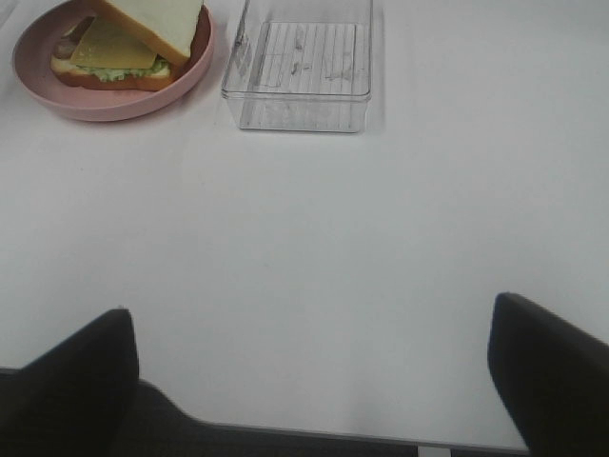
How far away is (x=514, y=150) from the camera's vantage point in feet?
1.37

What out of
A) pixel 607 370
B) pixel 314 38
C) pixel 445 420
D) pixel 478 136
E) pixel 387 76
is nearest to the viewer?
pixel 607 370

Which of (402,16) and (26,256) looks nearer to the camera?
(26,256)

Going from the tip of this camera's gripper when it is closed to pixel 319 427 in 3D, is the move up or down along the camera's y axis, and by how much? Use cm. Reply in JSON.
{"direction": "down", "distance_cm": 10.5}

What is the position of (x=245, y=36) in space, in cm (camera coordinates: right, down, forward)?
(-6.1, -18.0, 49.4)

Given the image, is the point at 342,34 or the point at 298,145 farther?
the point at 342,34

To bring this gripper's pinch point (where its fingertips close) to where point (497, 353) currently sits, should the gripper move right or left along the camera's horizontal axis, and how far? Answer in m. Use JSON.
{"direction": "right", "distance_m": 0.047}

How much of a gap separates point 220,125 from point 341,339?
0.24m

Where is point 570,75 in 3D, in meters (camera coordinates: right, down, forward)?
(0.257, -0.131, 0.466)

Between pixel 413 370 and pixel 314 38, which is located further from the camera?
pixel 314 38

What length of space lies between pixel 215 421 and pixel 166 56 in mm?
330

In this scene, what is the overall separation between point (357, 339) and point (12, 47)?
510 mm

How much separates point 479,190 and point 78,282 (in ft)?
1.07

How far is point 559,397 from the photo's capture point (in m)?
0.09

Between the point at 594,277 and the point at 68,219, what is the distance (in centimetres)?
41.2

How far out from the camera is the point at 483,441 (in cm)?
29.4

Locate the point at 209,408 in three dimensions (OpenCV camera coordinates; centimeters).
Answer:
(-6.2, 12.9, 31.2)

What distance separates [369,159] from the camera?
42.1 centimetres

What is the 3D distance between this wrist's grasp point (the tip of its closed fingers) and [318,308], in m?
0.23

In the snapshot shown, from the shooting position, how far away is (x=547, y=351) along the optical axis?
9.5 cm

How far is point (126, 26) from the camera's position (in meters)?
0.44

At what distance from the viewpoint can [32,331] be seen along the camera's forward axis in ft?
1.14

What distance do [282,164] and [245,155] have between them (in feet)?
0.12

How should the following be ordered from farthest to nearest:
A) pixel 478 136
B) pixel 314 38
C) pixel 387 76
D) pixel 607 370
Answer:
pixel 314 38, pixel 387 76, pixel 478 136, pixel 607 370

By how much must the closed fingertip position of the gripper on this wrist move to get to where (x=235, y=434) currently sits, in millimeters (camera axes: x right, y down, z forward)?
(-44, 110, 183)

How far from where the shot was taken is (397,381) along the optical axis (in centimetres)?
31.5

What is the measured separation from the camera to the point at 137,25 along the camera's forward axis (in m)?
0.44
